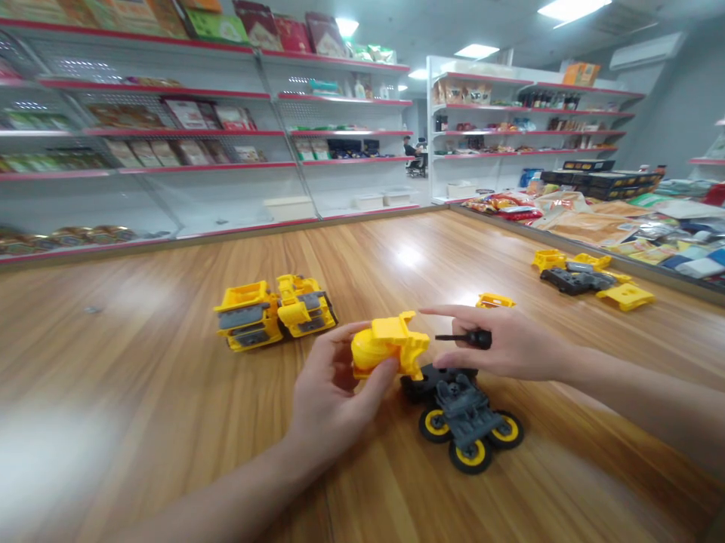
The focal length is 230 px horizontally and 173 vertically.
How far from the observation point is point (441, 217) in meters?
0.775

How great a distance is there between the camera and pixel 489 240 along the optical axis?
55.8 centimetres

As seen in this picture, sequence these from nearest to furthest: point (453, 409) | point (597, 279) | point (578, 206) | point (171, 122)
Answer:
point (453, 409)
point (597, 279)
point (578, 206)
point (171, 122)

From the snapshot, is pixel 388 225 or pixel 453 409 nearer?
pixel 453 409

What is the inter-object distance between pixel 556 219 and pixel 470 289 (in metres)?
0.461

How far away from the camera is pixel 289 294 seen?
32.5 cm

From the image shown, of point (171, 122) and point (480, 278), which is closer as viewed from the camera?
point (480, 278)

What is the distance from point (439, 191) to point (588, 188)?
8.485 feet

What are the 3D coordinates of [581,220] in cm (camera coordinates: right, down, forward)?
(58.1, -18.6, 50.2)

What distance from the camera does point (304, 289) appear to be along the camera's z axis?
372 mm

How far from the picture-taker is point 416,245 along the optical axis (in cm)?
59.6

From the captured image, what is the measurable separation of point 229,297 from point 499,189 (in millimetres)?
4037

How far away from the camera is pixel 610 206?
527 mm

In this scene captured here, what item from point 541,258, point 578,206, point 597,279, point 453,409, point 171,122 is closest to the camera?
point 453,409

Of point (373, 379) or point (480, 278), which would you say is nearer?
point (373, 379)

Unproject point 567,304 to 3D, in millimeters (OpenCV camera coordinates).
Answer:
(329, 71, 308)

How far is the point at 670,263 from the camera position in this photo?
0.312m

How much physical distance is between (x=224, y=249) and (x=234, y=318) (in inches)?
18.87

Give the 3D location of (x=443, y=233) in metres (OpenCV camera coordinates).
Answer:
(0.231, -0.145, 0.639)

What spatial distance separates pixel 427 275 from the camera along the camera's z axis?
45.3cm

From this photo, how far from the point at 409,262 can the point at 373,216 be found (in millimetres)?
443

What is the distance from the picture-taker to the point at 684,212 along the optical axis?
42.2 centimetres

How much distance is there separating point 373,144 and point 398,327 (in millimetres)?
2966
